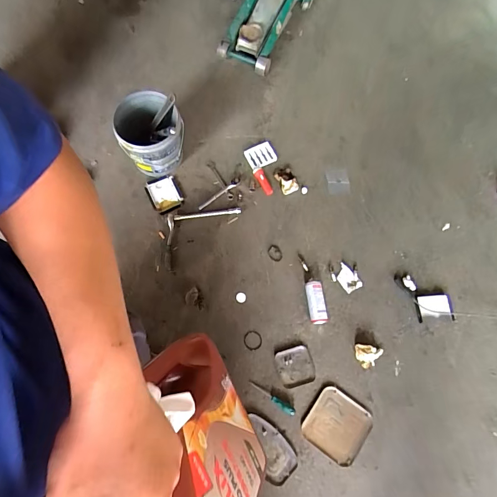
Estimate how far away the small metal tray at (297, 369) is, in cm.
136.7
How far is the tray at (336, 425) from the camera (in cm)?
131.0
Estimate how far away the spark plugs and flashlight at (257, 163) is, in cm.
159.5
